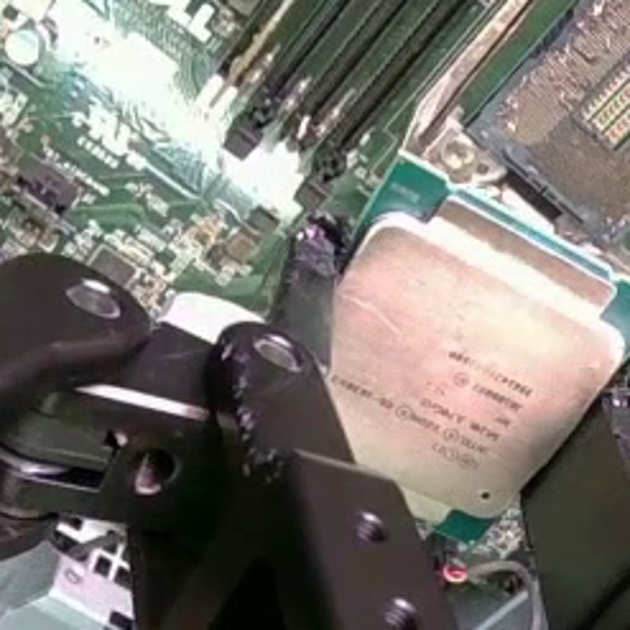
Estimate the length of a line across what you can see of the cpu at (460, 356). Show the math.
Actual size ≈ 4.3 cm
Opposite edges: (336, 279), (574, 428)
Size in the image = sqrt((574 - 336)^2 + (428 - 279)^2) = 281 px
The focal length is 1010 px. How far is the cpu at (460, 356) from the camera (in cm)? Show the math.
Depth = focal length * actual size / size in the image = 1010 * 4.3 / 281 = 15.5 cm
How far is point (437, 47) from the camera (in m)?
0.24
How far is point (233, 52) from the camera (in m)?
0.24
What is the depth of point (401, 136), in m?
0.25
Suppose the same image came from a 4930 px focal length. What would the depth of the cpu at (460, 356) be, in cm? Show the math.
Depth = focal length * actual size / size in the image = 4930 * 4.3 / 281 = 75.4 cm
